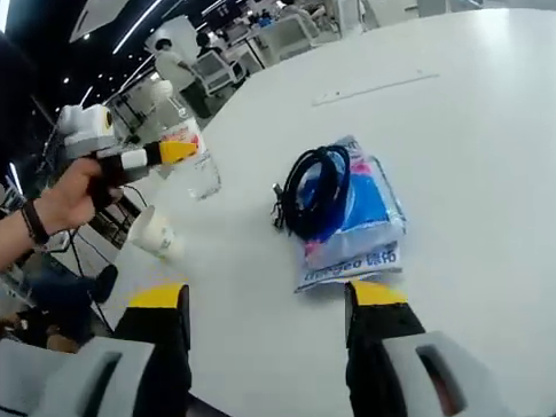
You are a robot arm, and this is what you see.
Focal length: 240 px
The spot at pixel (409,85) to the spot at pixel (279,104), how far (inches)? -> 13.9 inches.
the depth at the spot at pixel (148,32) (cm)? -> 367.8 centimetres.
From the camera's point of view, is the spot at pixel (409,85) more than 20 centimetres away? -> Yes.
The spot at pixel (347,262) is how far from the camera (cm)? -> 21.9 centimetres.
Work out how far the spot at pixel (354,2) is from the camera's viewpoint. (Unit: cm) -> 132.0 centimetres.
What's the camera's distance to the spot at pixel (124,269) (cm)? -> 45.1 centimetres.
